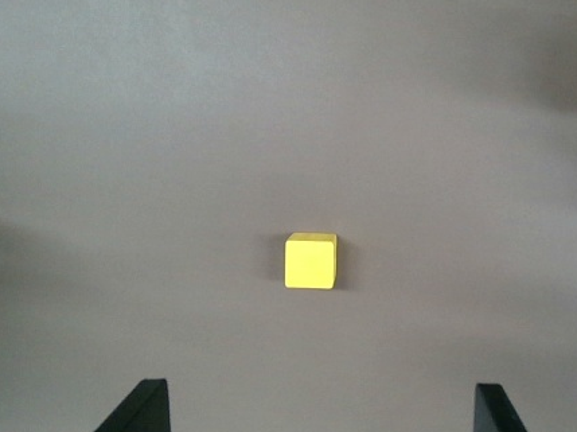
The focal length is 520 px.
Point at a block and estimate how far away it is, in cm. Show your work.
Position in the image: (311, 261)
Edge pixels: (309, 288), (311, 233)
Apparent size = sqrt((311 - 309)**2 + (288 - 233)**2) = 55 px
True size ~ 5.7 cm
Distance from the camera = focal length * true size / apparent size = 520 * 5.7 / 55 = 53.9 cm
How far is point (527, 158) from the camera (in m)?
0.56
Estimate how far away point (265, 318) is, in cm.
59.2
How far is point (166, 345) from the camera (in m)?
0.60
